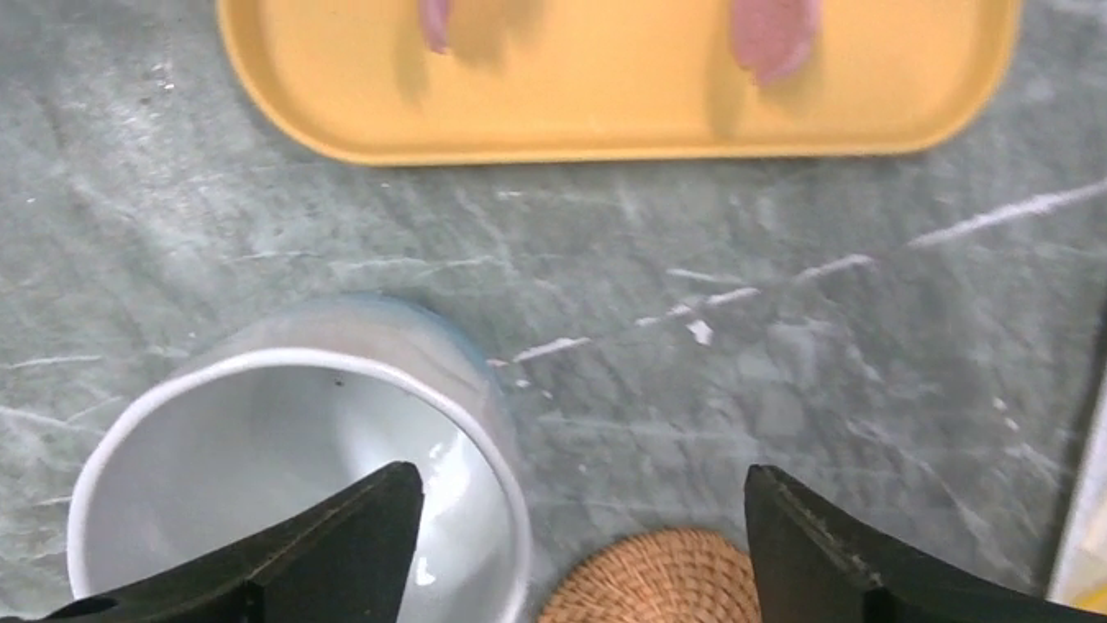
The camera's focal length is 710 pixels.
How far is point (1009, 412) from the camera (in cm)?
26.6
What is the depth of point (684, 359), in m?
0.24
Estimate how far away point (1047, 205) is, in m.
0.24
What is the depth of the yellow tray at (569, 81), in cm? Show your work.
Actual span ≈ 21.7 cm
Opposite edges: (243, 82), (997, 82)
Span in the image = 997 - 243 = 754 px
Distance = focal length · actual span / span in the image = 710 · 21.7 / 754 = 20.4 cm
